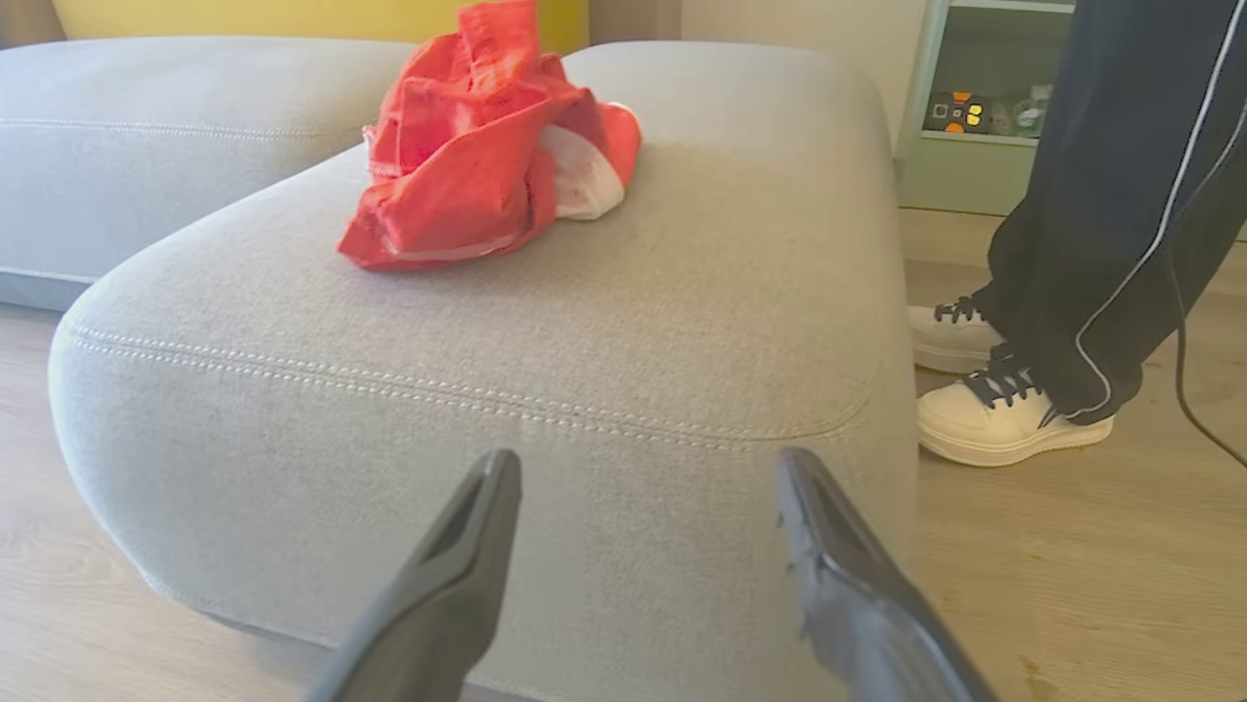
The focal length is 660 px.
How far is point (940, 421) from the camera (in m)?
0.819
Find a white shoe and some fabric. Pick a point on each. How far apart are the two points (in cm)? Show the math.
White shoe: at (990, 421), depth ≈ 80.7 cm
Fabric: at (500, 144), depth ≈ 33.7 cm
Offset in the image plane ≈ 50.9 cm
Depth offset = 80.7 - 33.7 = 47.0 cm
Distance = sqrt(offset in the image plane^2 + depth offset^2) = sqrt(50.9^2 + 47.0^2) = 69.3 cm
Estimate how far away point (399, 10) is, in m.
1.125
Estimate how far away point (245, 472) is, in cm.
38.0
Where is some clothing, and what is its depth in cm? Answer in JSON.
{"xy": [1075, 299], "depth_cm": 72.1}
